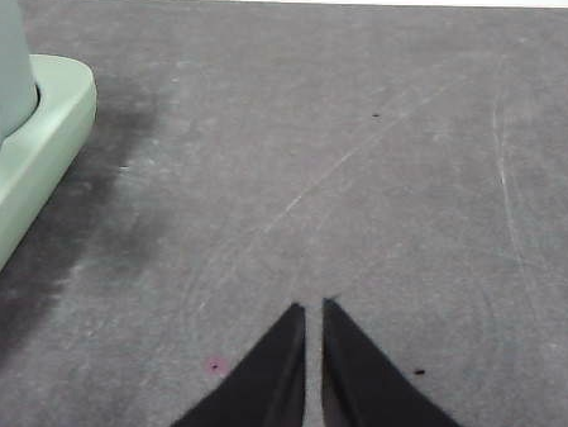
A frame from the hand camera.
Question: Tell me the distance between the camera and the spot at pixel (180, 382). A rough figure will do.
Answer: ~248 mm

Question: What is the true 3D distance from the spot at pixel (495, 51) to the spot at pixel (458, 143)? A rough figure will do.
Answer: ~204 mm

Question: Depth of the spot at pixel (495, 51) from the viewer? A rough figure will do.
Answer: ~556 mm

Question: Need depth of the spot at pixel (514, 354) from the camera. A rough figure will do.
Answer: ~259 mm

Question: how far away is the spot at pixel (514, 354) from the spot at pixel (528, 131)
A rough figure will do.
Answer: ~224 mm

